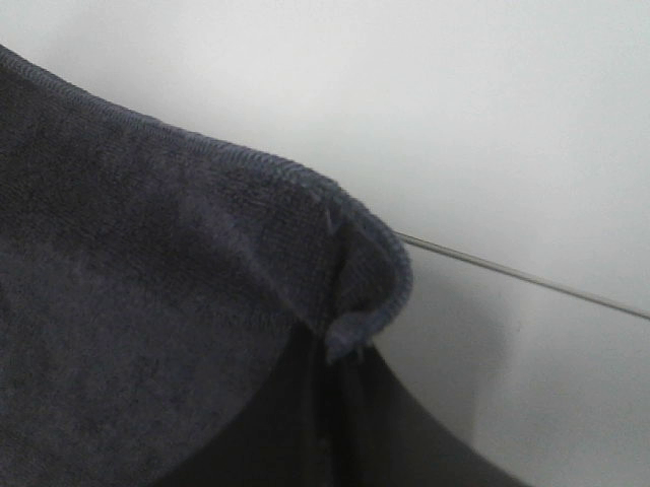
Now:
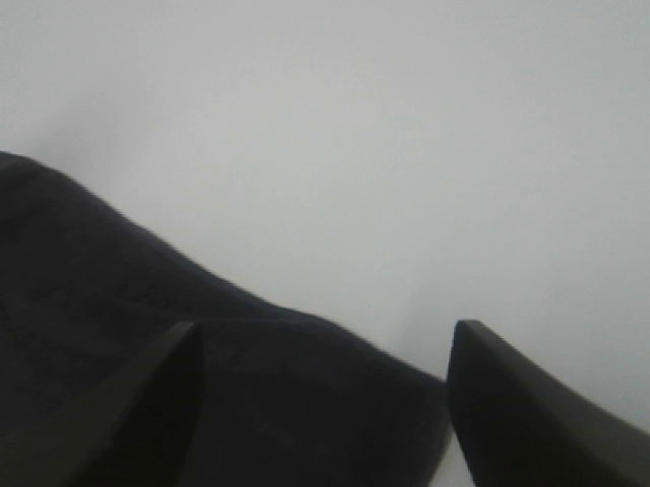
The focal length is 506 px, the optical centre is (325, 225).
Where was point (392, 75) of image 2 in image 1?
out of view
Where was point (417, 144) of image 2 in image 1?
out of view
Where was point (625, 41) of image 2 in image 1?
out of view
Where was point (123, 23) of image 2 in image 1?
out of view
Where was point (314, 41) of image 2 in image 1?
out of view
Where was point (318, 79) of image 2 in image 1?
out of view
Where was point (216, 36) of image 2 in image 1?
out of view
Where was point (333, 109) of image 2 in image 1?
out of view
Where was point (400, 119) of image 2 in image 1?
out of view
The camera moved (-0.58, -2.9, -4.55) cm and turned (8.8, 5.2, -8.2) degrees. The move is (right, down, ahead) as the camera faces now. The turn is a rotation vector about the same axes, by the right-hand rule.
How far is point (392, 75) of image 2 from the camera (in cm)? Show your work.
Same point in image 1: out of view, so can't triangulate
Depth ≈ 36.0 cm
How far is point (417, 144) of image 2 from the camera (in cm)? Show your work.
Same point in image 1: out of view, so can't triangulate
Depth ≈ 32.4 cm
